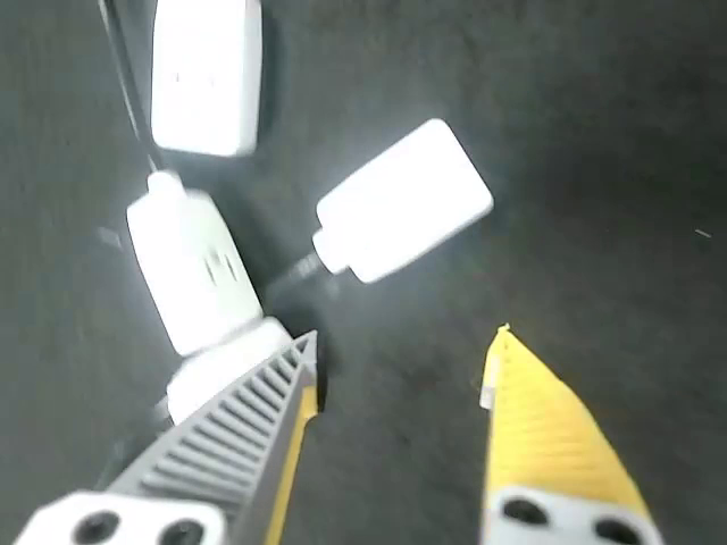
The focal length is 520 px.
Taking depth into account, what's the distance between the point at (299, 279) and the point at (576, 55)?
[A] 237 millimetres [B] 114 millimetres
Answer:
[B] 114 millimetres
What's the distance to the point at (576, 55) from the camera position?
[A] 152 millimetres [B] 253 millimetres
Answer:
[A] 152 millimetres
Estimate the camera's range to the point at (362, 97).
[A] 81 millimetres [B] 167 millimetres
Answer:
[B] 167 millimetres
Tell me the distance between the point at (666, 350) and the point at (507, 262).
[A] 59 millimetres [B] 106 millimetres
Answer:
[A] 59 millimetres
What distance separates the point at (712, 198) from the camera?
[A] 97 millimetres [B] 156 millimetres
Answer:
[B] 156 millimetres
How far does the camera sit from the point at (636, 212)?
[A] 288 millimetres [B] 519 millimetres [C] 160 millimetres [D] 935 millimetres
Answer:
[C] 160 millimetres
